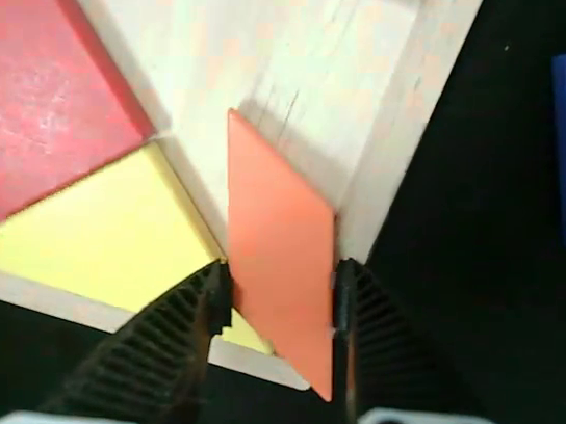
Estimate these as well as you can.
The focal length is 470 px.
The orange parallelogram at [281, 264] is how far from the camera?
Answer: 0.130 m
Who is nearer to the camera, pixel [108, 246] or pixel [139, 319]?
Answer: pixel [139, 319]
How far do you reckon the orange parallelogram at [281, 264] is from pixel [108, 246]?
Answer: 0.048 m
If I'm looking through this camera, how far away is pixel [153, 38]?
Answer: 0.113 m
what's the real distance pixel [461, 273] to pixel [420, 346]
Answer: 0.048 m
